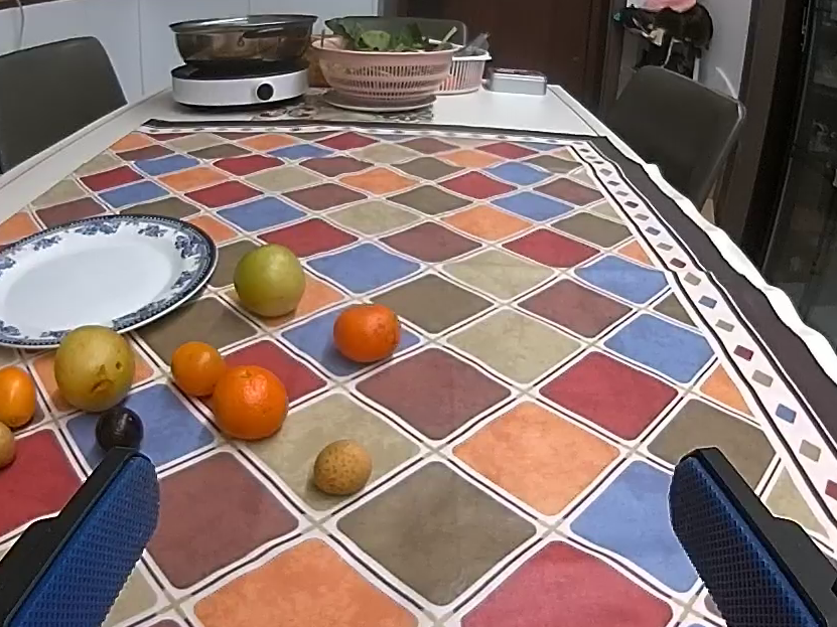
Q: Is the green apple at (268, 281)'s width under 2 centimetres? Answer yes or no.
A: No.
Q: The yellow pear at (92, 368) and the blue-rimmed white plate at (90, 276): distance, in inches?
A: 7.4 inches.
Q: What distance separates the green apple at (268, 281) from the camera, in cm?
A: 39.9 centimetres.
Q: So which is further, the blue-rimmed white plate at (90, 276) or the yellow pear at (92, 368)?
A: The blue-rimmed white plate.
